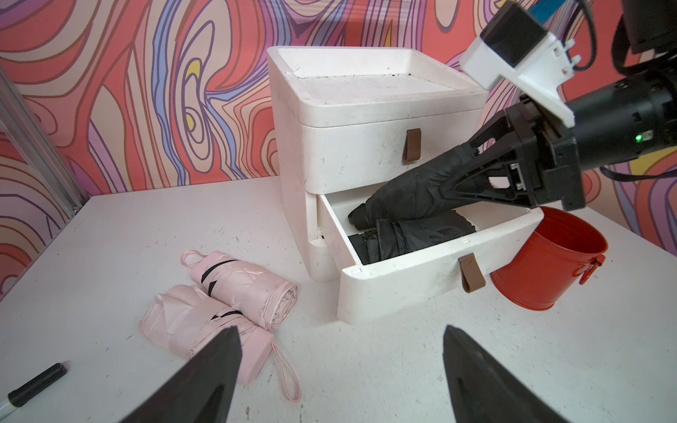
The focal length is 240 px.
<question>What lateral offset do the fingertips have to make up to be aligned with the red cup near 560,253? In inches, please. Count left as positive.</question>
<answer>-11.0</answer>
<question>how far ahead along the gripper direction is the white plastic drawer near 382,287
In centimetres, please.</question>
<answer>10.1</answer>
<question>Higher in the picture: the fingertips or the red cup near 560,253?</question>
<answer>the red cup near 560,253</answer>
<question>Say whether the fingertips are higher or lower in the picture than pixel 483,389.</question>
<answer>higher</answer>
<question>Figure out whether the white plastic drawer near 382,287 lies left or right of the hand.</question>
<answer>right</answer>
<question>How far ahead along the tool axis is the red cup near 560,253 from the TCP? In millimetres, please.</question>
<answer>179</answer>
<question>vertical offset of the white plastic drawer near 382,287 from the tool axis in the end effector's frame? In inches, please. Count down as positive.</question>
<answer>2.8</answer>
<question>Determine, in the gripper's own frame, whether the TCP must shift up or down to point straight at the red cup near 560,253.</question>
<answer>down</answer>
